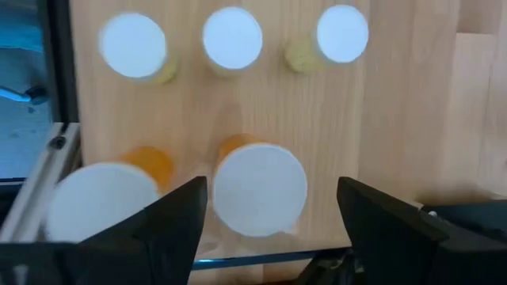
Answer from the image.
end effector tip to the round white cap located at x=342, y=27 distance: 79 mm.
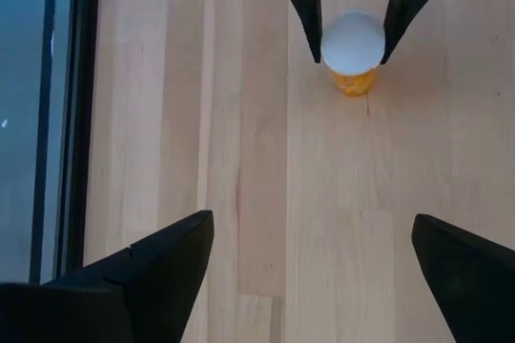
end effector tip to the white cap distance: 163 mm.
